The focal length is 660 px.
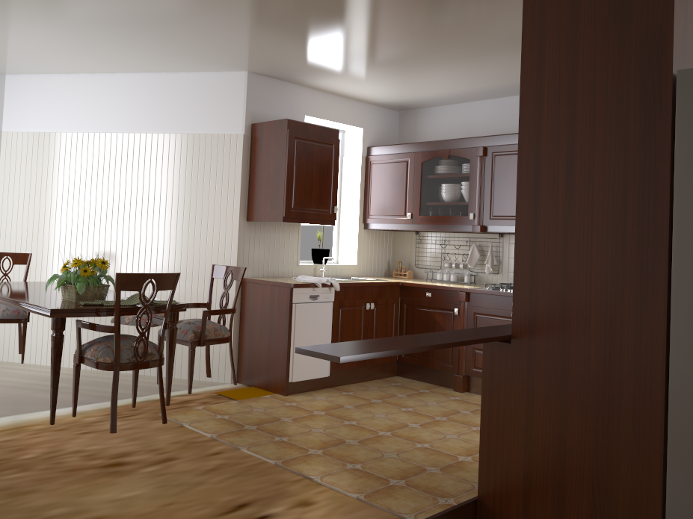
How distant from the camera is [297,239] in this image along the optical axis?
5.60 meters

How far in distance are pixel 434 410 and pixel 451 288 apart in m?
1.06

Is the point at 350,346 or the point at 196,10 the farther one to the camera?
the point at 196,10

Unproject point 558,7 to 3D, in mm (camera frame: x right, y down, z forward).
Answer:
(806, -958, 2462)

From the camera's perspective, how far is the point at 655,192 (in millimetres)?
2226

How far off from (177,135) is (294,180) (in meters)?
1.09

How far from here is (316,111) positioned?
18.7 ft

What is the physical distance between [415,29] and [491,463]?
2.55 m

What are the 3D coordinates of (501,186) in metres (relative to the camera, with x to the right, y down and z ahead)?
(1.21, -0.57, 5.16)

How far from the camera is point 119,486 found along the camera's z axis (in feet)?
9.89

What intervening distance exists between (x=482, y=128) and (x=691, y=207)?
3.80 m

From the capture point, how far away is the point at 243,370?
5167 millimetres

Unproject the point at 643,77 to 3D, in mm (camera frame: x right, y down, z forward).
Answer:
(1020, -627, 2250)

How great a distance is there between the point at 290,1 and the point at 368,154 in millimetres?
2688

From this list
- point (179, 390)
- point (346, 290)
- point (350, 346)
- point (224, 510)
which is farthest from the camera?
point (346, 290)

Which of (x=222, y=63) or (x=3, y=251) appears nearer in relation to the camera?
(x=222, y=63)

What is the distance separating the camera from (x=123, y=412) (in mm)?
4217

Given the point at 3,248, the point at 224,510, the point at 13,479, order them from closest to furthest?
1. the point at 224,510
2. the point at 13,479
3. the point at 3,248

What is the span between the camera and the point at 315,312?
4.98m

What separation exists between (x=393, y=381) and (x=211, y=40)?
3.02 metres

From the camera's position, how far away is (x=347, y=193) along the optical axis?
20.5 ft

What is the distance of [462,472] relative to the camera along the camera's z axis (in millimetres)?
3407

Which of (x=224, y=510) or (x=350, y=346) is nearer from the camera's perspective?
(x=350, y=346)
